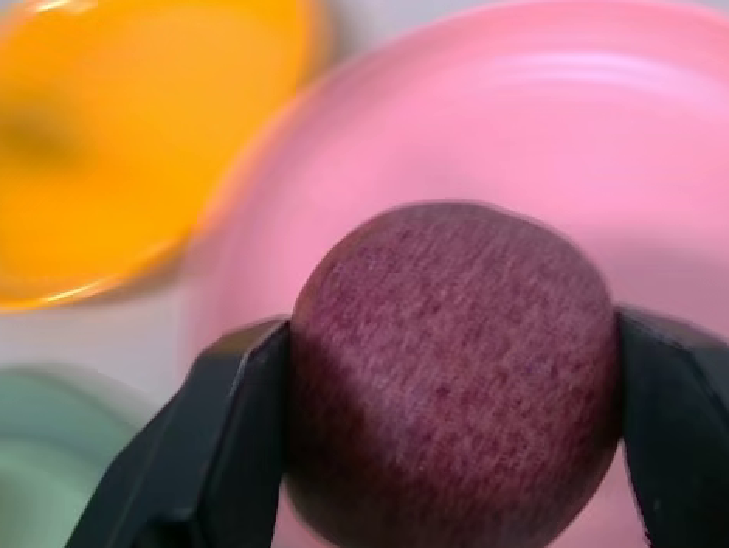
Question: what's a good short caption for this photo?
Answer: gripper holding something above colorful dishes

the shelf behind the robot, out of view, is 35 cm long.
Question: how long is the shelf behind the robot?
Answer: 35 cm

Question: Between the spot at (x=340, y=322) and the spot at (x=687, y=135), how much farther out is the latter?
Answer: ~0.097 meters

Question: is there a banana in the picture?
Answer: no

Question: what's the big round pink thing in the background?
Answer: a plate

